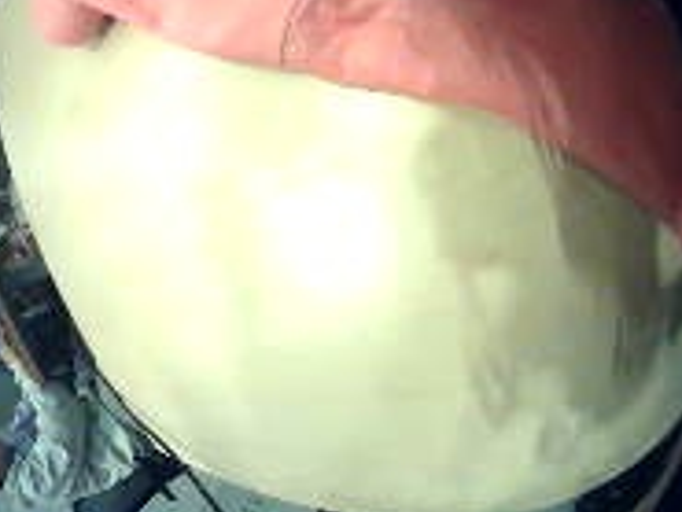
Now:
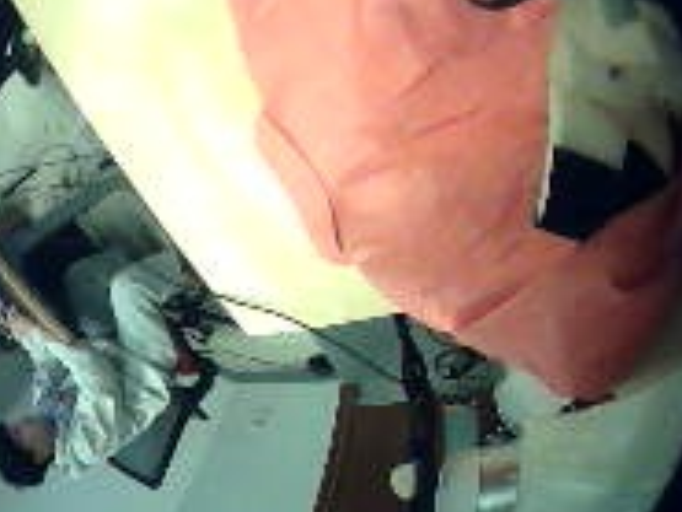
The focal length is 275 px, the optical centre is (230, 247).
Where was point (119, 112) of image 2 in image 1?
[19, 166]
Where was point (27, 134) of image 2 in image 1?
hidden
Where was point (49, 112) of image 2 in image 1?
hidden
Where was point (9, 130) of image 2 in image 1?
hidden
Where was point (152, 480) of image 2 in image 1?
out of view
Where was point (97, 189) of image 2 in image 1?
hidden
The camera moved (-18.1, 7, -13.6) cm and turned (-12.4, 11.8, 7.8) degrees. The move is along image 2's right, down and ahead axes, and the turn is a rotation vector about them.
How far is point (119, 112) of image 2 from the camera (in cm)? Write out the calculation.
Same point in image 1: (19, 166)
Lens distortion: too large to triangulate
Depth ~ 33.7 cm
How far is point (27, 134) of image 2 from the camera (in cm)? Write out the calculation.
Same point in image 1: hidden, so can't triangulate
Depth ~ 150.3 cm
